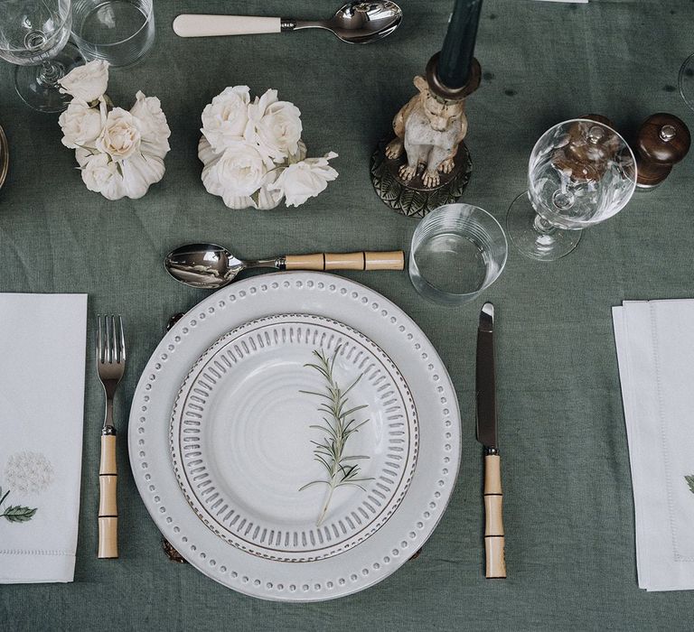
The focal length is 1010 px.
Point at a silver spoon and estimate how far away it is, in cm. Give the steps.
Position in the image: (229, 265)
Edge pixels: (165, 265), (404, 260)
Size in pixels = √((404 − 165)² + (265 − 260)²) = 239 px
Real size ≈ 20.6 cm
Distance from the camera = focal length × real size / size in pixels = 1010 × 20.6 / 239 = 87.1 cm
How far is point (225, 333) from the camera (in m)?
0.853
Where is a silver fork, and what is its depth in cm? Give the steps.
Position in the image: (107, 433)
Edge pixels: (106, 558), (109, 316)
Size in pixels = √((109 − 106)² + (558 − 316)²) = 242 px
Real size ≈ 20.3 cm
Distance from the camera = focal length × real size / size in pixels = 1010 × 20.3 / 242 = 84.7 cm
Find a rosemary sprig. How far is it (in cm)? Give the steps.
Position in the image: (335, 432)
Edge pixels: (321, 524), (335, 348)
Size in pixels = √((335 − 321)² + (524 − 348)²) = 177 px
Real size ≈ 14.8 cm
Distance from the camera = focal length × real size / size in pixels = 1010 × 14.8 / 177 = 84.5 cm
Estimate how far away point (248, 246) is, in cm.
88.7
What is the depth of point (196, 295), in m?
0.880
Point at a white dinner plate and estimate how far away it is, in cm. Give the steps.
Position in the image: (269, 426)
Edge pixels: (164, 339), (426, 537)
Size in pixels = √((426 − 164)² + (537 − 339)²) = 328 px
Real size ≈ 27.6 cm
Distance from the camera = focal length × real size / size in pixels = 1010 × 27.6 / 328 = 85.0 cm
